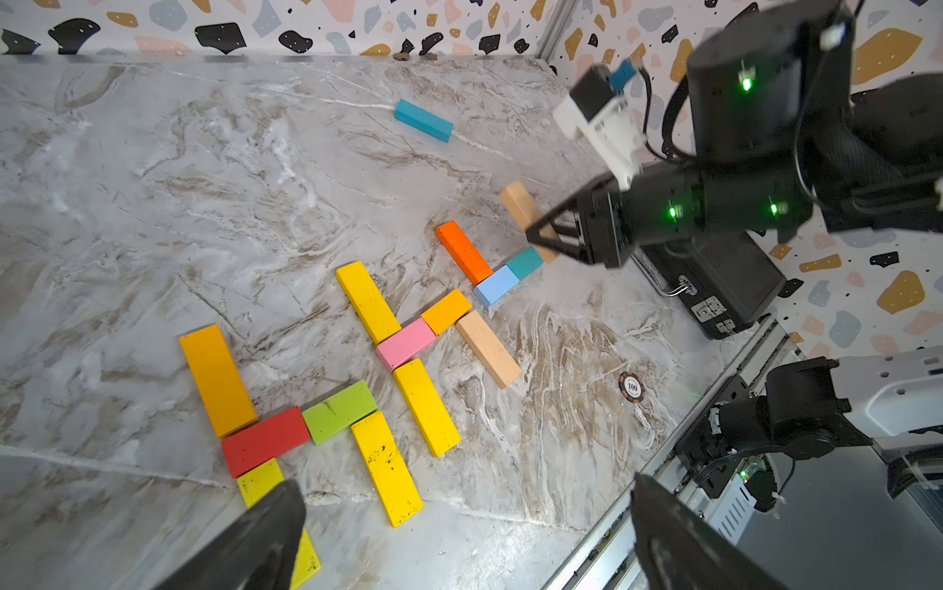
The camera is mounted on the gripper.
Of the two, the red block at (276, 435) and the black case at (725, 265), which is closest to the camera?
the red block
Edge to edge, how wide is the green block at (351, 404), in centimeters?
3.1 centimeters
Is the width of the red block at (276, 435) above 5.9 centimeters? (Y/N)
N
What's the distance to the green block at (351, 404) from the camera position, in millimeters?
310 millimeters
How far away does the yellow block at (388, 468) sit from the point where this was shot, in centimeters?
29.7 centimeters
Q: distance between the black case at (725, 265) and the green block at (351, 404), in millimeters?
590 millimeters
